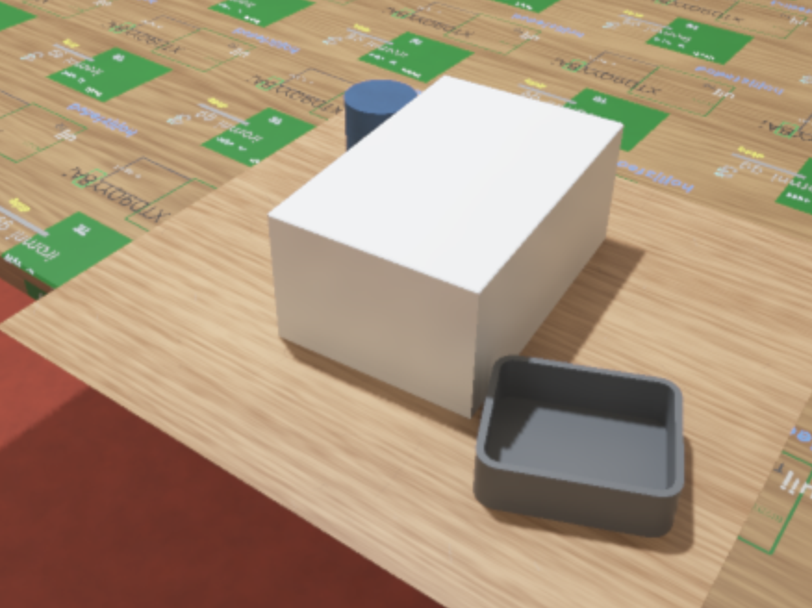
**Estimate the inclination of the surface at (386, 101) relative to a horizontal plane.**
~0 deg

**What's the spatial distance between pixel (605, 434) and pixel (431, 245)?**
~0.150 m

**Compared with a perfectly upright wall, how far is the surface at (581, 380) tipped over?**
~1 deg

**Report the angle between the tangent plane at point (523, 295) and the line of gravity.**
~0 deg

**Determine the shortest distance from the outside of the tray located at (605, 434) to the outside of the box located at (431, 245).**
~0.004 m

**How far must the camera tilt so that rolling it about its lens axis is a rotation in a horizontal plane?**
~50 deg

